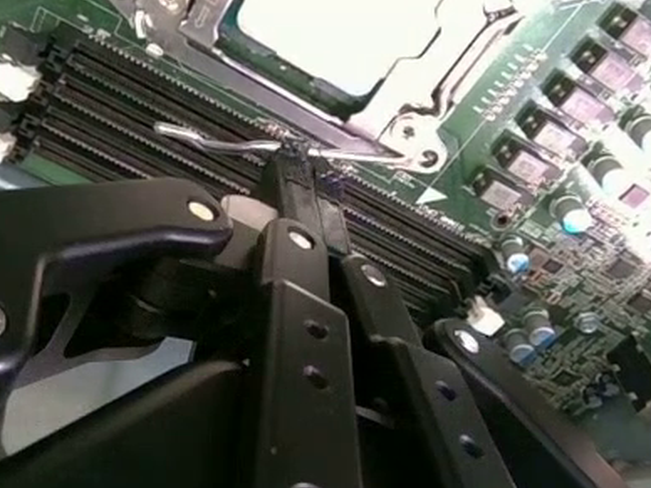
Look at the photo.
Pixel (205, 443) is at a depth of 7.3 cm.
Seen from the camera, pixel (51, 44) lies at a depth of 15.2 cm.
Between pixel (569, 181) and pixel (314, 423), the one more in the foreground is pixel (314, 423).
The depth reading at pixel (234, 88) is 17.2 cm.
